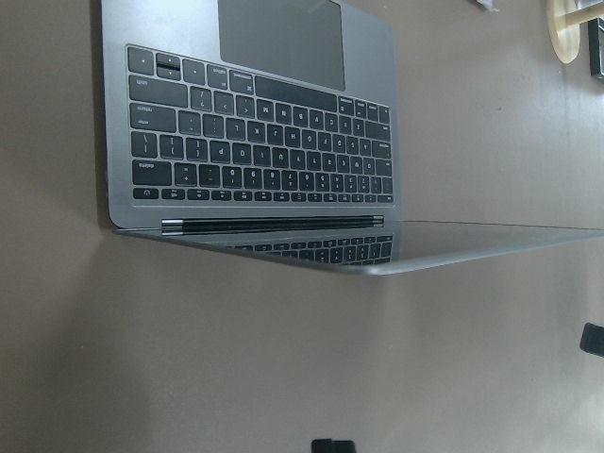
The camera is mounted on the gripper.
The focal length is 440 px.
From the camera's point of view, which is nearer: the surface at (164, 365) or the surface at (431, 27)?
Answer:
surface at (164, 365)
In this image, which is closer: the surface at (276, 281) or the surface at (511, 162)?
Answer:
surface at (276, 281)
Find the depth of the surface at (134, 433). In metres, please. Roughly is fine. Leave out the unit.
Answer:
0.29
